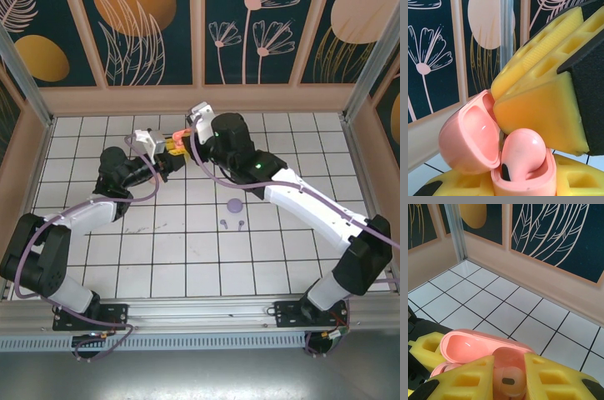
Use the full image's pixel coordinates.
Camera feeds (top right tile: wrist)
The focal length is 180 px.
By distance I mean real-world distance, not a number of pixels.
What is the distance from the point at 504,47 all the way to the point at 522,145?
2.519 feet

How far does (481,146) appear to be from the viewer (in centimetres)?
6.9

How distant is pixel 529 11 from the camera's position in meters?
0.713

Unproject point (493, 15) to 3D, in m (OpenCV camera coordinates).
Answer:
(-0.050, -0.320, 0.712)

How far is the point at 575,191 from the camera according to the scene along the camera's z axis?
61 mm

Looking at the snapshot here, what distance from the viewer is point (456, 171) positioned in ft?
0.260

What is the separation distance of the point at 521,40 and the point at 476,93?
29.3 cm

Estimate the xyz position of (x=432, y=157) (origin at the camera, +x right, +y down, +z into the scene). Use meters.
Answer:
(-0.207, 0.170, 0.546)

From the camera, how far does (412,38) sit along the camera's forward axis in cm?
47.1

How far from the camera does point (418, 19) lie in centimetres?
47.5

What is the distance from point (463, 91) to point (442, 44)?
0.582 feet

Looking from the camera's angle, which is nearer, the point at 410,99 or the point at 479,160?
the point at 479,160

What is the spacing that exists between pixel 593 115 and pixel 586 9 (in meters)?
0.059

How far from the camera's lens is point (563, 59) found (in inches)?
2.44

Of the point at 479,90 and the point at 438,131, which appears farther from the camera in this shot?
the point at 479,90

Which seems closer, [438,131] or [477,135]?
[477,135]

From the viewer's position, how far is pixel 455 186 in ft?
0.232
